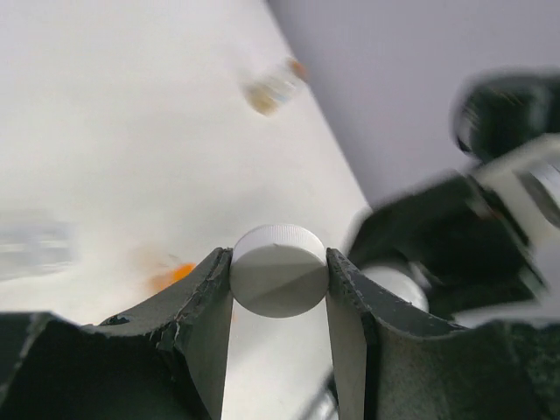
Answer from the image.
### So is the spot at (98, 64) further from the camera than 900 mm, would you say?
No.

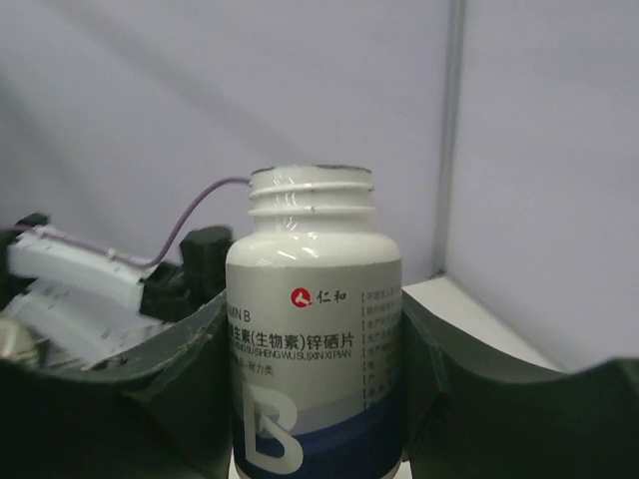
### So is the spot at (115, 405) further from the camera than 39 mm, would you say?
Yes.

